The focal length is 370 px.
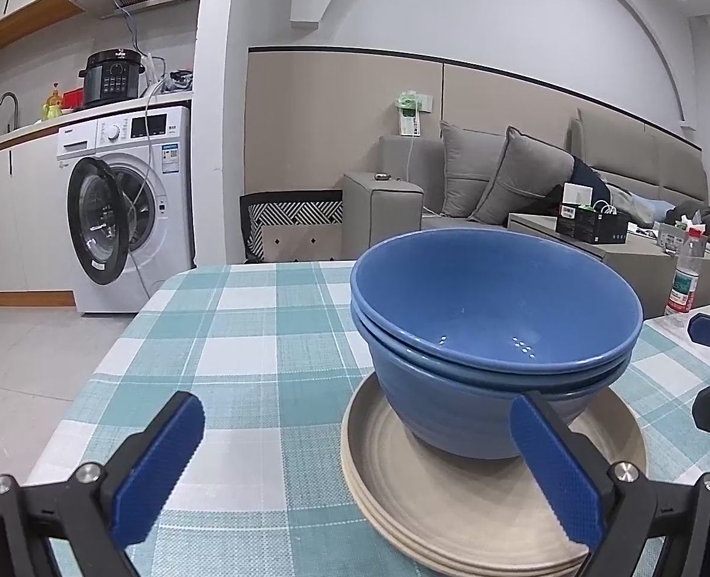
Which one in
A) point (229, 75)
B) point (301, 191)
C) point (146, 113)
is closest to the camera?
point (146, 113)

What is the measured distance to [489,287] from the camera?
0.26 meters

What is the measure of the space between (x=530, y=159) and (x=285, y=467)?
1514 millimetres

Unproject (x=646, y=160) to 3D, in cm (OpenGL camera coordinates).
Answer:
(211.2, 92.8, -190.1)

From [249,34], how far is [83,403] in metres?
1.90

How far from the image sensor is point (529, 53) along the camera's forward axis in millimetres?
1724

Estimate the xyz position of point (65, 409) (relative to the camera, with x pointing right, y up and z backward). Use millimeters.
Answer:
(-870, -363, -796)

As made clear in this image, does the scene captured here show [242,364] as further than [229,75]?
No

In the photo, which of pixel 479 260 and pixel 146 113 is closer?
pixel 479 260

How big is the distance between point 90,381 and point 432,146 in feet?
5.76

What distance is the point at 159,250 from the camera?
50.93 inches

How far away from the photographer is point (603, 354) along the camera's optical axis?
0.12 m

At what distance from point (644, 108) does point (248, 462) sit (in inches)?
127.86

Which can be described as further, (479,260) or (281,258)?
(281,258)

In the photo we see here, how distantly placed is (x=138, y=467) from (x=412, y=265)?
0.699 feet

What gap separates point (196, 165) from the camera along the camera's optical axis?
48.81 inches

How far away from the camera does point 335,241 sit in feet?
6.44

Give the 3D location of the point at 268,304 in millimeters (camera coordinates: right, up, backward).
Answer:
(-110, -21, -459)

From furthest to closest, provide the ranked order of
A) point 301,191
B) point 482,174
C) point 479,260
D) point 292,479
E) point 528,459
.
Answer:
point 301,191 → point 482,174 → point 479,260 → point 292,479 → point 528,459

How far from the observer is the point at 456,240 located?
0.26 metres

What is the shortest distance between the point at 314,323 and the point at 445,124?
1501mm

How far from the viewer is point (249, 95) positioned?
163.9cm

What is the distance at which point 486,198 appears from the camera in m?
1.52
